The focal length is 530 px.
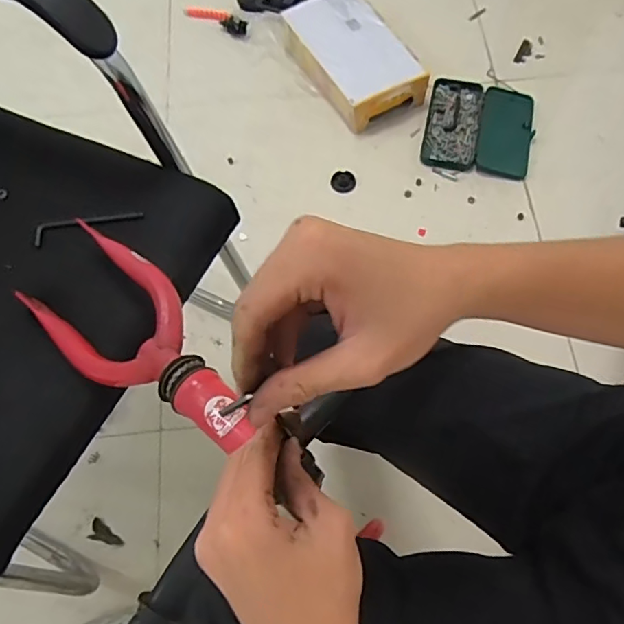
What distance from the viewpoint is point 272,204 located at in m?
1.23

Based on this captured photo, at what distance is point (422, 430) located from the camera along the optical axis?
1.472 feet

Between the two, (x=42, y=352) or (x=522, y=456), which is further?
(x=42, y=352)

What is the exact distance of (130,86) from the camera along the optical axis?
59.8 cm

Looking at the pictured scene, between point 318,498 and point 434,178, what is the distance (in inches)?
41.67

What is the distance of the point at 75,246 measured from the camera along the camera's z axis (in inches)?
24.40

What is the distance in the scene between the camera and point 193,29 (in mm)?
1453

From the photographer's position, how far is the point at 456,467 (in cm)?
44.8

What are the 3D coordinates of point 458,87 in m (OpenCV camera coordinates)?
(0.356, -0.530, 1.327)

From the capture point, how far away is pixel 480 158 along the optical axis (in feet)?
4.05

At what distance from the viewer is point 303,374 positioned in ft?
0.82

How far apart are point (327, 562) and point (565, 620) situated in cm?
22.8

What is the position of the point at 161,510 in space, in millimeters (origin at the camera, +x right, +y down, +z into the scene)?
(-267, 360, 946)

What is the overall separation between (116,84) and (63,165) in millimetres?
145

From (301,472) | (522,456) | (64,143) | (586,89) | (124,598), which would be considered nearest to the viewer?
(301,472)

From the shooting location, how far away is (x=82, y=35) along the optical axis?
1.771 feet

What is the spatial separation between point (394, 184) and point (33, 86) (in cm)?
85.6

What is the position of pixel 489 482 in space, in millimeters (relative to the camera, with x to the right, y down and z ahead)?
(152, 147, 433)

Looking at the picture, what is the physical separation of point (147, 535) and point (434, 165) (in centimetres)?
97.2

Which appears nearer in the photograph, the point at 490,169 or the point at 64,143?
the point at 64,143

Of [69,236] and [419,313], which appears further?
[69,236]

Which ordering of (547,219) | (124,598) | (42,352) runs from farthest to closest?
(547,219), (124,598), (42,352)

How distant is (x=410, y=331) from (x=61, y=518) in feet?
2.87
